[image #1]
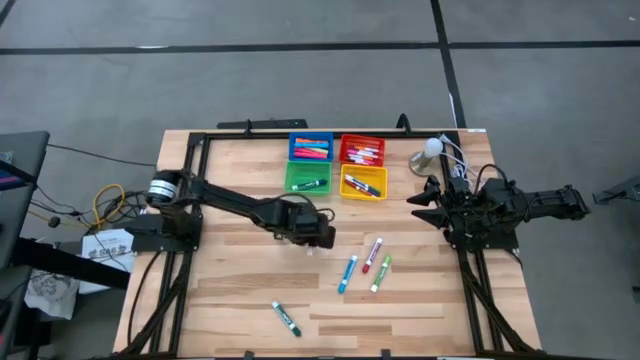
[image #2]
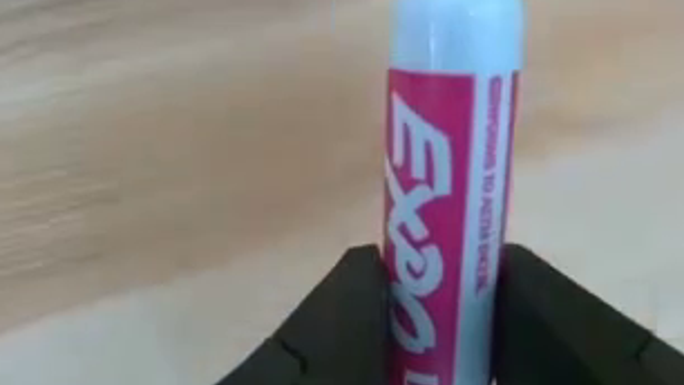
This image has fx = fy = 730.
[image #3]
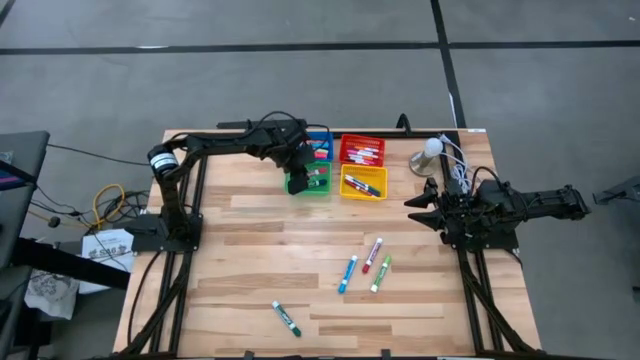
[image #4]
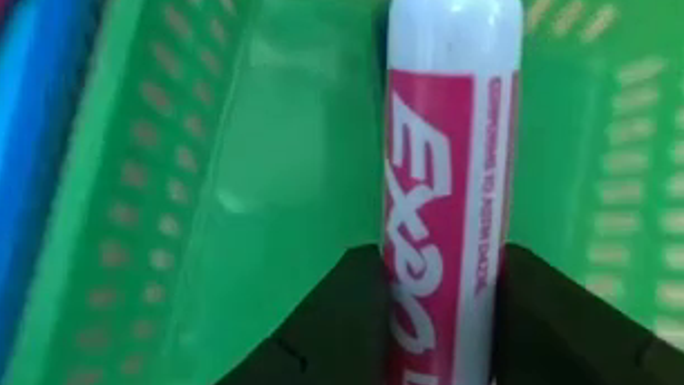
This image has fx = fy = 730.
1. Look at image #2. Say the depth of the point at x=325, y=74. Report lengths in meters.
0.146 metres
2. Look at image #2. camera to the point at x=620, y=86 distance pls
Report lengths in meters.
0.166 metres
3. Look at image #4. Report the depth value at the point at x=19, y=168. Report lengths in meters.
0.112 metres
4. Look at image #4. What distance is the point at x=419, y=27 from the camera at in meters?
0.084 metres
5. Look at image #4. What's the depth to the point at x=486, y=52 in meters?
0.083 metres
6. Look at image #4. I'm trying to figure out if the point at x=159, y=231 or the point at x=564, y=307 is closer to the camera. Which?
the point at x=564, y=307
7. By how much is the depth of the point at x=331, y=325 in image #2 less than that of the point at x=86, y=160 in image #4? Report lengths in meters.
0.031 metres
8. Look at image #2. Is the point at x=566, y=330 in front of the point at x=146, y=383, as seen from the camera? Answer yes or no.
yes
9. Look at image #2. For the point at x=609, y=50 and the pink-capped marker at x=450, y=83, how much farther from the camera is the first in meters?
0.079 metres
